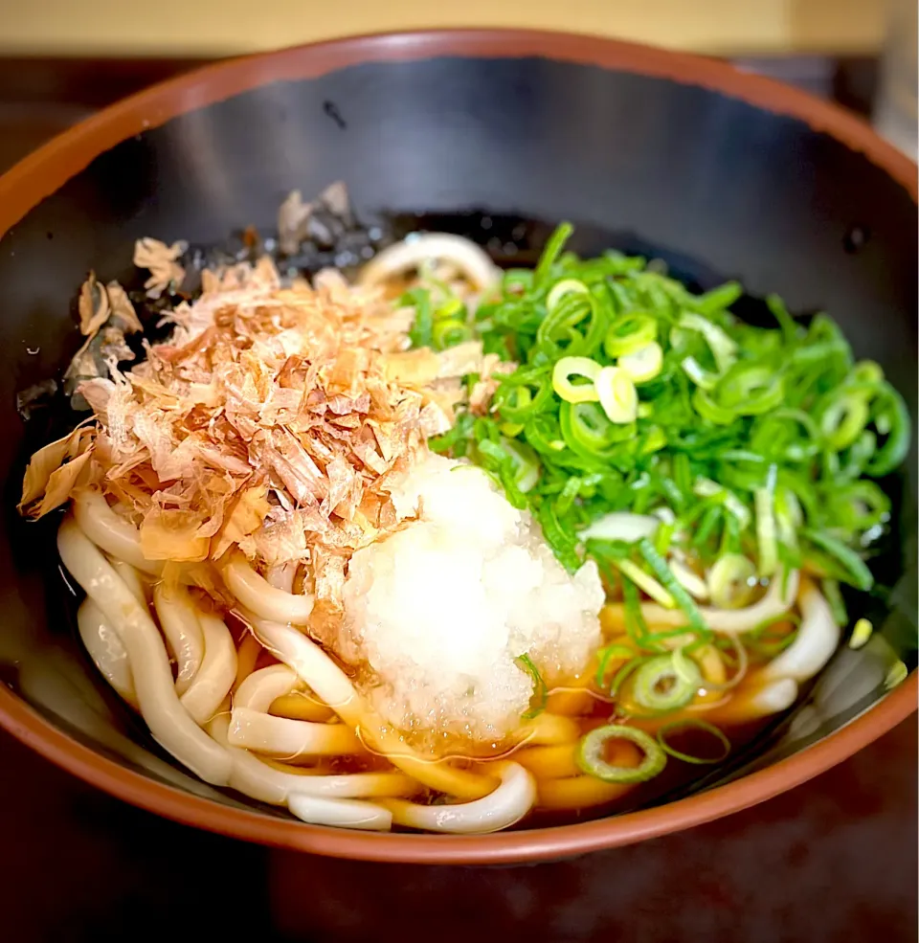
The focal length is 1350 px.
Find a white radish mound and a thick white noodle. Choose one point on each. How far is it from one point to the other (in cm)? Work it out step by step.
White radish mound: at (464, 607), depth ≈ 23.5 cm
Thick white noodle: at (144, 658), depth ≈ 23.0 cm
Gap across the image ≈ 5.5 cm
Depth gap = 23.5 - 23.0 = 0.5 cm
Distance = √(gap across the image² + depth gap²) = √(5.5² + 0.5²) = 5.5 cm
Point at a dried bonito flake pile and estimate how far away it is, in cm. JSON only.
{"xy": [254, 419], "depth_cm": 23.1}
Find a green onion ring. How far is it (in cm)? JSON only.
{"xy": [619, 773], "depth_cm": 23.6}
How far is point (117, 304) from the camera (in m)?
0.25
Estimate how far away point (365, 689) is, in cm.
23.9
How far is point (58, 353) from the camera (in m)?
0.24
